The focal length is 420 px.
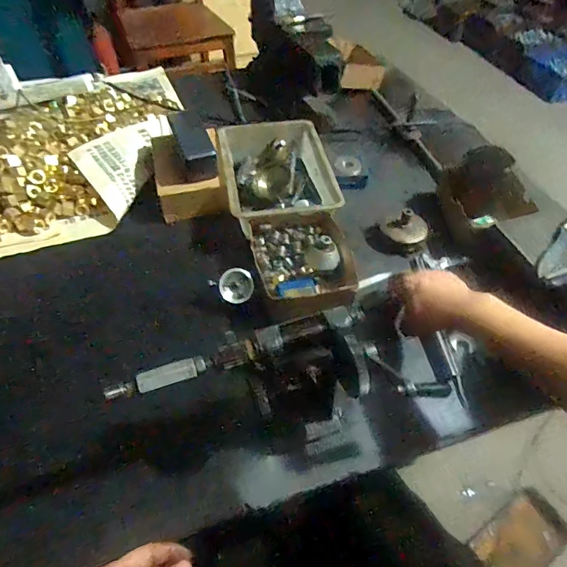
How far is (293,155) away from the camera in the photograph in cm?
79.7

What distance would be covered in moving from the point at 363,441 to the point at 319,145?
49.4cm

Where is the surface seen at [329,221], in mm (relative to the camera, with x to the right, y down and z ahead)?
(69, -94, 639)

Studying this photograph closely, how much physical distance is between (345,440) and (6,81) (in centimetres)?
96.4

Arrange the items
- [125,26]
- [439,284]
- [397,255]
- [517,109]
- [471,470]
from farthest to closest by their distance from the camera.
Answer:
[125,26]
[517,109]
[471,470]
[397,255]
[439,284]

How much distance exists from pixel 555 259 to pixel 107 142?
2.386 ft

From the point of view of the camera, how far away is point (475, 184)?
721 mm

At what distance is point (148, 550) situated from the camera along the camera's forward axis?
0.354 metres

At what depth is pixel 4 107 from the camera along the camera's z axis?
0.865 metres

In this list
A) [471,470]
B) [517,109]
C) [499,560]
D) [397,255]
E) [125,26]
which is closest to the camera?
[397,255]

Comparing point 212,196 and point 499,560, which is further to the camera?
point 499,560

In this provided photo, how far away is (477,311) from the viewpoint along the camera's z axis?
1.444 feet

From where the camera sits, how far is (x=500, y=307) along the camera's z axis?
43.1 centimetres

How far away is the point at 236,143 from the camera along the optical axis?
78.4 cm

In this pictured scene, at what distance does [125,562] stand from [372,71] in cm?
102.5

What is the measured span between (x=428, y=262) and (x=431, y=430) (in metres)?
0.262

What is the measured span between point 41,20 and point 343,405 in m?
1.851

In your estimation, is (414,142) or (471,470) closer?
(414,142)

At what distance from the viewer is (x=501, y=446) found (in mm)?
1045

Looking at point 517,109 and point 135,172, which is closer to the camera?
point 135,172

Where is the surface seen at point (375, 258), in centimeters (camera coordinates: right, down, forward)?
(14.7, -4.0, 67.9)

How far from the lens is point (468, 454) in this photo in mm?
1088

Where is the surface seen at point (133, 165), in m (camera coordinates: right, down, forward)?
(-0.265, -0.208, 0.746)
